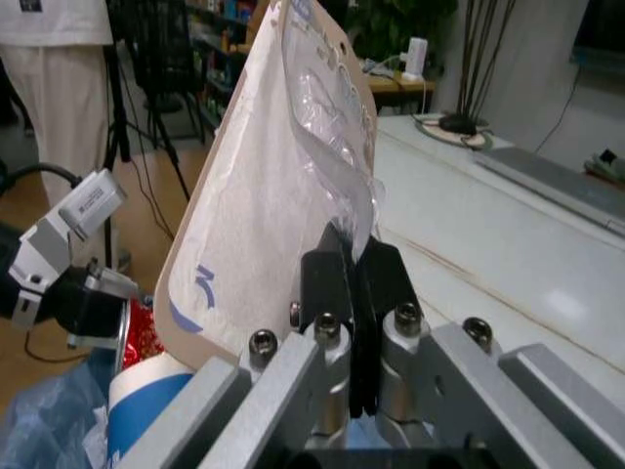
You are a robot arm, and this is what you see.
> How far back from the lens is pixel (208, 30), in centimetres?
Roughly 289.7 cm.
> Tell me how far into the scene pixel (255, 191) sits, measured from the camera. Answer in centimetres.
Roughly 14.3 cm.
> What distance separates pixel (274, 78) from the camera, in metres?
Roughly 0.162 m.
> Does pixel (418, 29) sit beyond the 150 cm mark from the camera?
Yes.
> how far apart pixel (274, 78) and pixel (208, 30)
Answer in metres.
Roughly 3.198 m.
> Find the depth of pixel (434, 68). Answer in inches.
Roughly 110.2 in.
